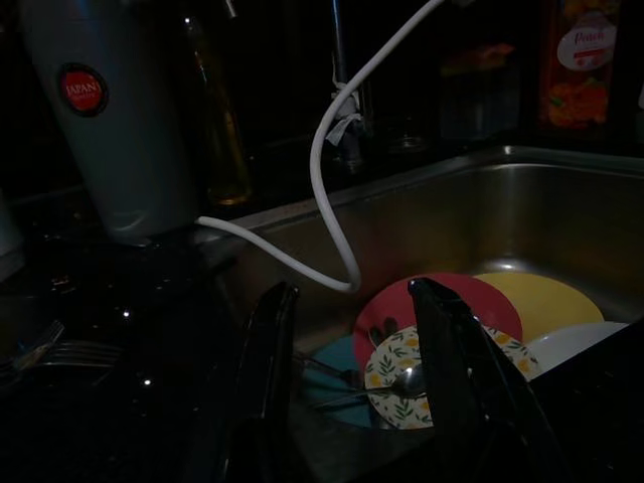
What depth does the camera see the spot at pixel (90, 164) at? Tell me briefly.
Roughly 42.4cm from the viewpoint.
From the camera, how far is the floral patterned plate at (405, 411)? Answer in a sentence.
The camera is 42.6cm from the floral patterned plate at (405, 411).
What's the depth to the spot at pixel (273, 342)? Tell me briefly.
About 8.0cm from the camera.
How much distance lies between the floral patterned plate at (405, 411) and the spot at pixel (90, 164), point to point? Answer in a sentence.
The distance is about 41.5cm.
